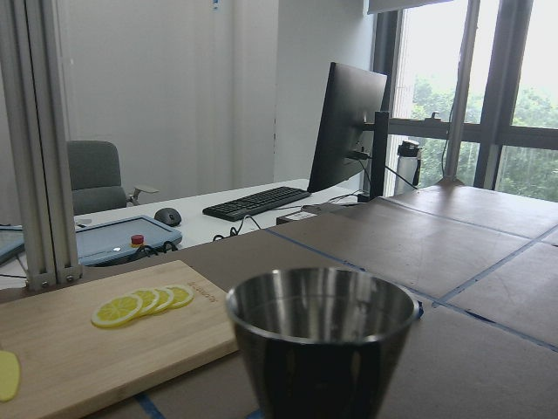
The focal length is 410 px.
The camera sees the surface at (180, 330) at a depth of 45.8 cm.
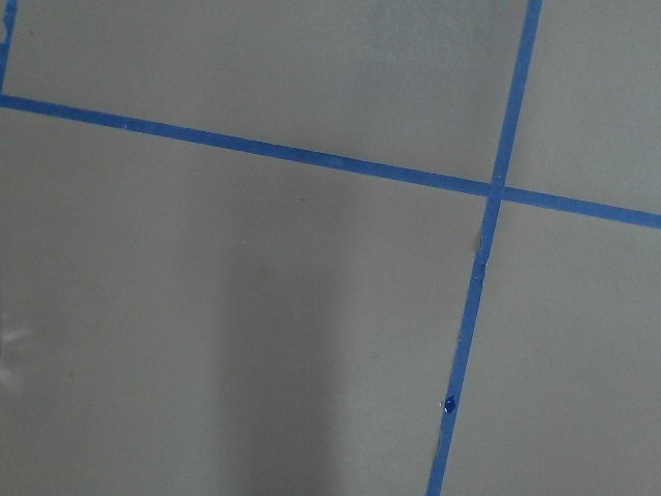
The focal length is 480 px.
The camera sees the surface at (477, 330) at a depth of 35.8 cm.
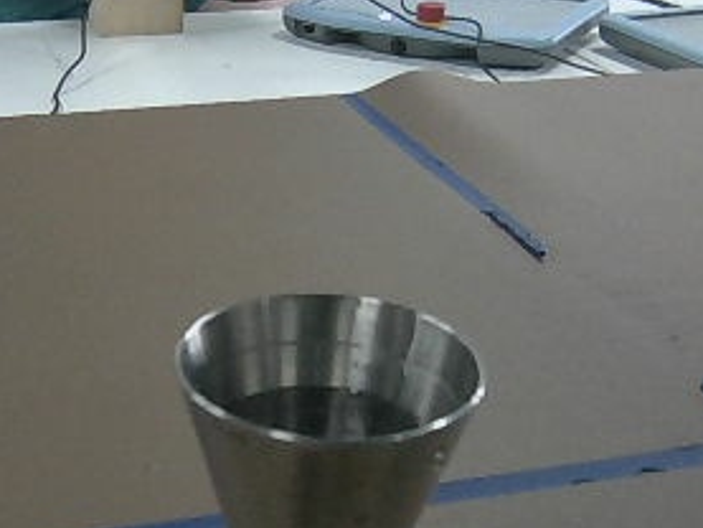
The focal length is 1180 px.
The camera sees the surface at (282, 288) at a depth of 48.0 cm.
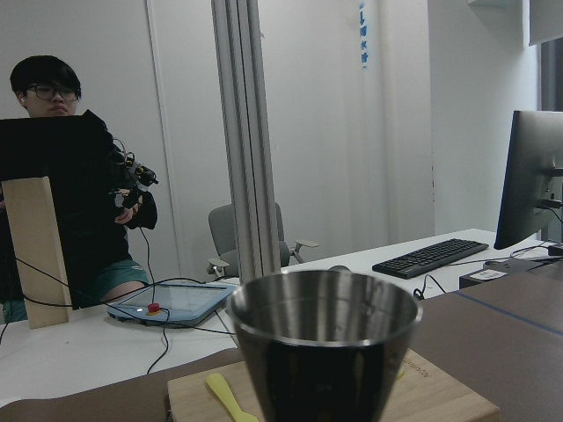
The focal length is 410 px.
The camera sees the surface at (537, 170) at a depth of 101.0 cm.
